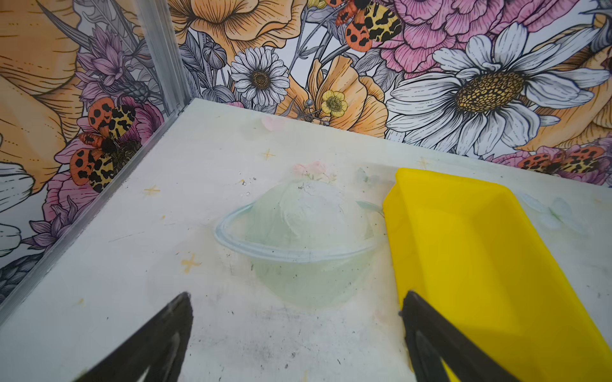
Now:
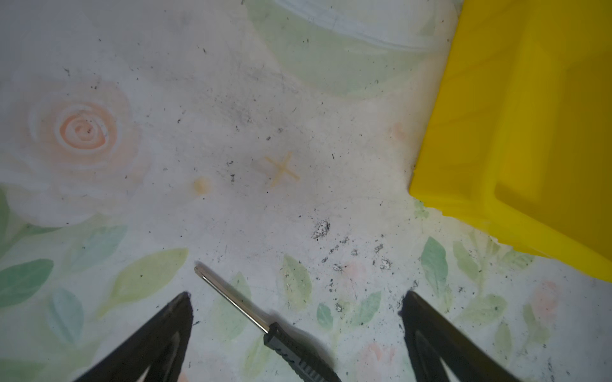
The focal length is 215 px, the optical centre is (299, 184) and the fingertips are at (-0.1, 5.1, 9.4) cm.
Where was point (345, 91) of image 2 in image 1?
[331, 300]
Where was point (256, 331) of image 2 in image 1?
out of view
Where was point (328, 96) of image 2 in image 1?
[320, 310]
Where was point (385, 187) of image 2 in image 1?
[391, 374]
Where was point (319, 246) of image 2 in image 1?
out of view
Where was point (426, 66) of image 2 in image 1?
[378, 258]
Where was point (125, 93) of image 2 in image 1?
[182, 370]
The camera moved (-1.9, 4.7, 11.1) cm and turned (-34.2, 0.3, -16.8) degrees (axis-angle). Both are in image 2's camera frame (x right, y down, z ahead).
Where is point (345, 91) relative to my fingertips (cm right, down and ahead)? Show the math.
Same point in image 1: (331, 300)
Lens distortion: small, but non-square pixels can throw off triangulation
Depth by eye ≈ 19.4 cm
Right of the camera ≈ 4.1 cm
Down from the camera ≈ -7.9 cm
Offset = (right, down, depth) − fingertips = (4.1, -7.9, 19.4) − (-0.1, 5.1, 9.4) = (4.2, -13.0, 10.0) cm
Between the fingers? no
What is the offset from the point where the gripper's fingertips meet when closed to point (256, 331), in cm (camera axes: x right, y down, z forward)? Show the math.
Same point in image 1: out of view, so can't triangulate
Depth by eye ≈ 16.9 cm
Right of the camera ≈ -3.4 cm
Down from the camera ≈ 10.8 cm
Offset = (right, down, depth) − fingertips = (-3.4, 10.8, 16.9) − (-0.1, 5.1, 9.4) = (-3.3, 5.7, 7.5) cm
Between the fingers? no
